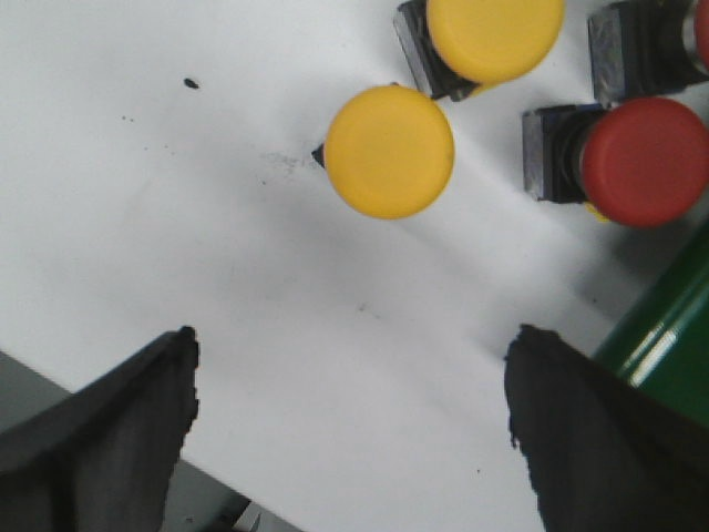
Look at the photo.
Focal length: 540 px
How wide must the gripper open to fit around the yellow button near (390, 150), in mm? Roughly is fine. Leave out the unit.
37
